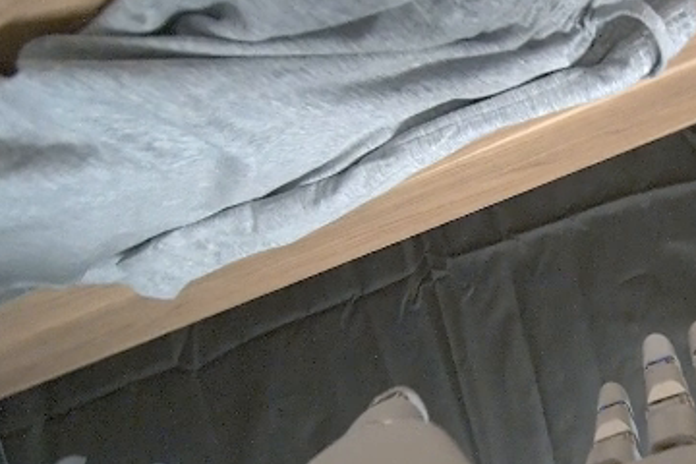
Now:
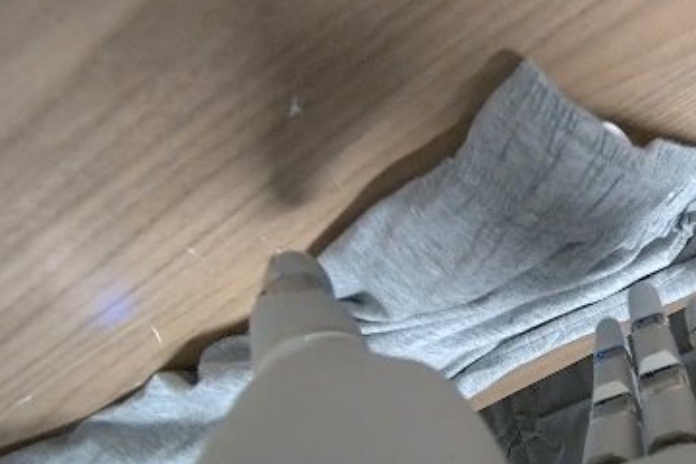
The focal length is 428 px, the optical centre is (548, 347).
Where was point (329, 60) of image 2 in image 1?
out of view
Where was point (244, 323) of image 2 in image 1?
[76, 21]
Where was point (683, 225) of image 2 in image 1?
[585, 21]
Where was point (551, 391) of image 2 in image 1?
[462, 231]
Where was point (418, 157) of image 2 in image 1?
out of view
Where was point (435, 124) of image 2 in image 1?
out of view
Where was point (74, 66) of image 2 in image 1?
out of view
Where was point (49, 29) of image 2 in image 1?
out of view
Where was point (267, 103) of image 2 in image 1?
out of view
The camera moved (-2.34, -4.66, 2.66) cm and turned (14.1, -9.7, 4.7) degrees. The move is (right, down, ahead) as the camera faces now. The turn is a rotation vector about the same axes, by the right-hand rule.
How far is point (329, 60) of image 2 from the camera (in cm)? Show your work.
Same point in image 1: out of view, so can't triangulate
Depth ≈ 11.1 cm
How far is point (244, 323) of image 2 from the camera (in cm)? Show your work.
Same point in image 1: (76, 21)
Lens distortion: small, but non-square pixels can throw off triangulation
Depth ≈ 19.9 cm
